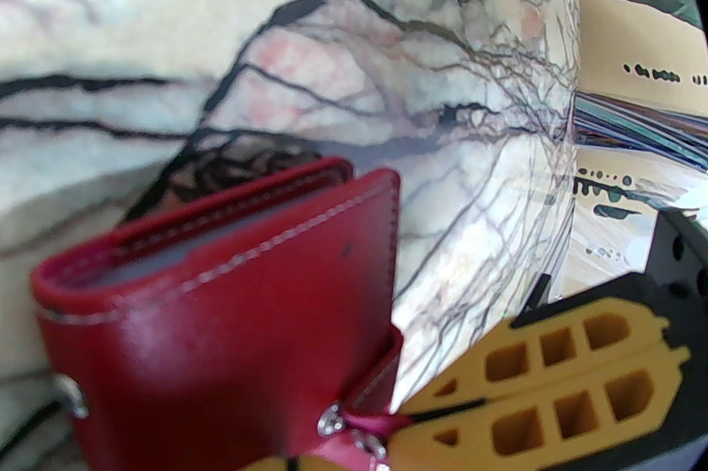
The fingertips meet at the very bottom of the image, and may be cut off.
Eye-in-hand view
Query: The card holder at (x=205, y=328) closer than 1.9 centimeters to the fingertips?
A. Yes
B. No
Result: B
